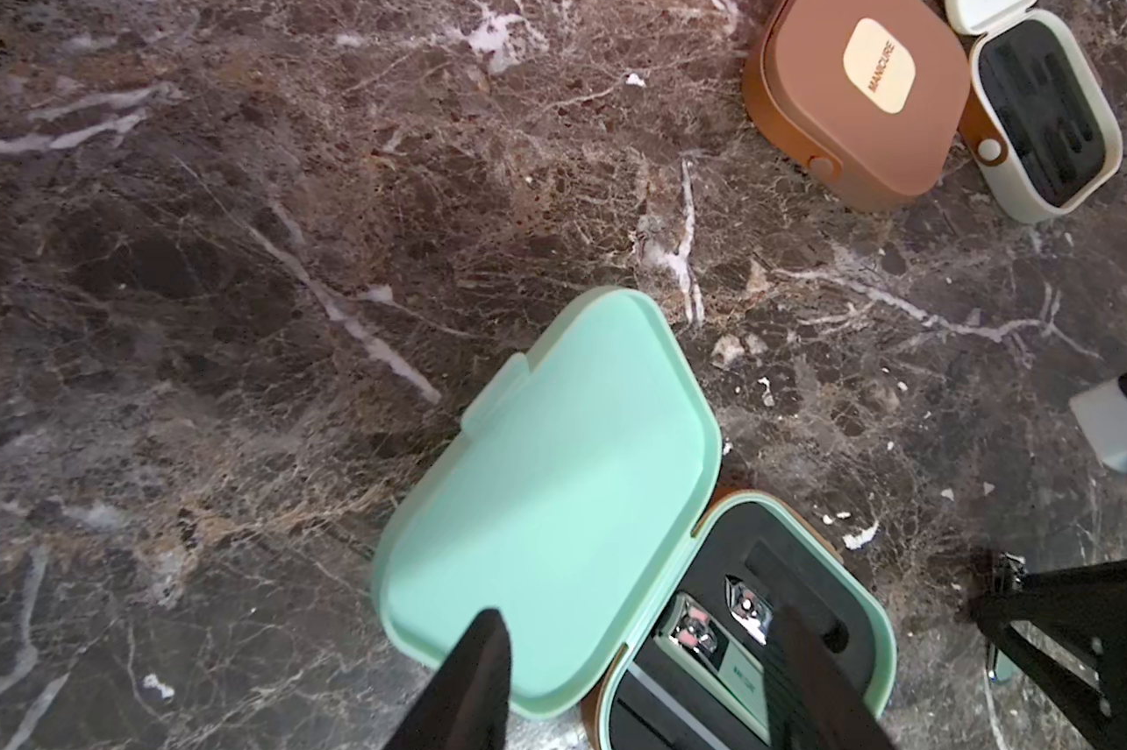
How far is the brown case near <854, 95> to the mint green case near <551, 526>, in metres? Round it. About 0.23 m
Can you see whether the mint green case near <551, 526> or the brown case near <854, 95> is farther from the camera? The brown case
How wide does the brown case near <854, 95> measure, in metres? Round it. About 0.11 m
